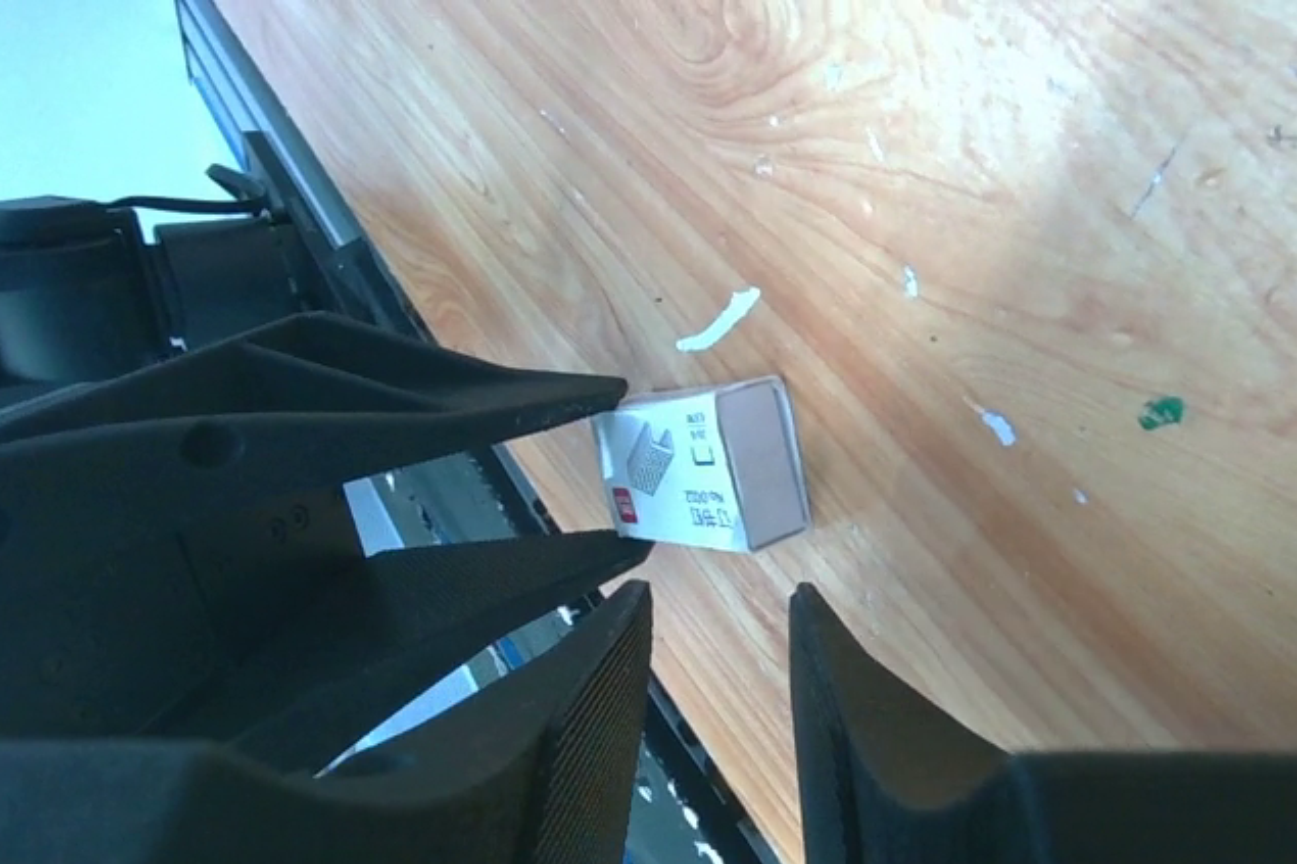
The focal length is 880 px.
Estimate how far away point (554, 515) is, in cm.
27.8
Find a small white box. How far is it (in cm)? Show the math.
Position in the image: (699, 448)
Endpoints: (689, 390), (712, 545)
Size in the image = √((712 − 689)² + (545 − 390)²) = 157 px
Real size ≈ 3.1 cm
Depth = focal length × real size ÷ size in the image = 880 × 3.1 ÷ 157 = 17.4 cm
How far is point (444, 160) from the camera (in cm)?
27.8
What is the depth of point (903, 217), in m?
0.133
